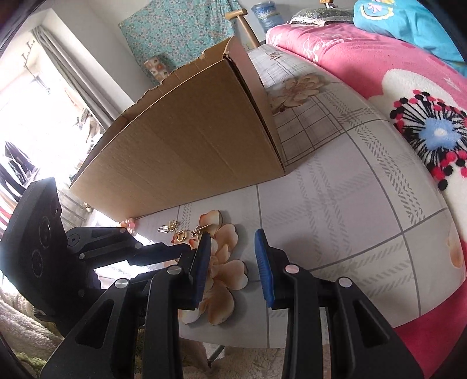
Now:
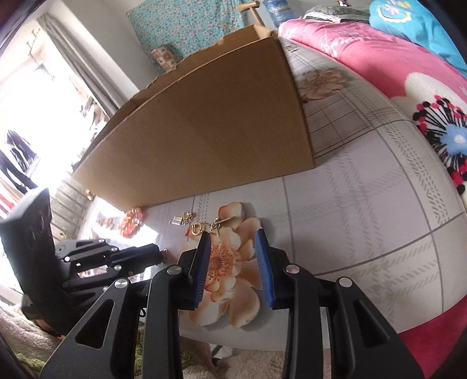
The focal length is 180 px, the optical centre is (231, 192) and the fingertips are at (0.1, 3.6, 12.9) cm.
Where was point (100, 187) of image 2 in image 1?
[96, 199]
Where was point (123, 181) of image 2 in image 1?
[115, 194]
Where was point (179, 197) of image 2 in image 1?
[165, 207]
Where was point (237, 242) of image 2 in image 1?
[215, 247]
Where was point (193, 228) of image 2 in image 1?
[177, 236]
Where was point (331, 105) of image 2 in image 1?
[305, 111]
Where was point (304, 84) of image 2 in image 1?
[283, 92]
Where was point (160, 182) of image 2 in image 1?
[147, 194]
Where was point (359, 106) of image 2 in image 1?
[331, 110]
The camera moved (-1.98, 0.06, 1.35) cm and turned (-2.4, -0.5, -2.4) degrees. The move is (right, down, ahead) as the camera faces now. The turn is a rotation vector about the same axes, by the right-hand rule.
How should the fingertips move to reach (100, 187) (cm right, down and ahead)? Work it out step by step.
Match in image 1: (96, 199)
Lens distortion: too large to triangulate
Depth ≈ 19.6 cm
Right of the camera ≈ -17.7 cm
Down from the camera ≈ -0.8 cm
Offset = (right, down, depth) − fingertips = (-17.7, -0.8, 19.6) − (0.1, 3.6, 12.9) = (-17.8, -4.4, 6.7) cm
Would closing now pinch that exact spot? no
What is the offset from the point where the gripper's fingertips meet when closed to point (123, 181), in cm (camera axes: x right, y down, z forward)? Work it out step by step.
Match in image 1: (115, 194)
Lens distortion: too large to triangulate
Depth ≈ 17.8 cm
Right of the camera ≈ -12.3 cm
Down from the camera ≈ -1.3 cm
Offset = (right, down, depth) − fingertips = (-12.3, -1.3, 17.8) − (0.1, 3.6, 12.9) = (-12.4, -4.9, 4.9) cm
Would closing now pinch that exact spot? no
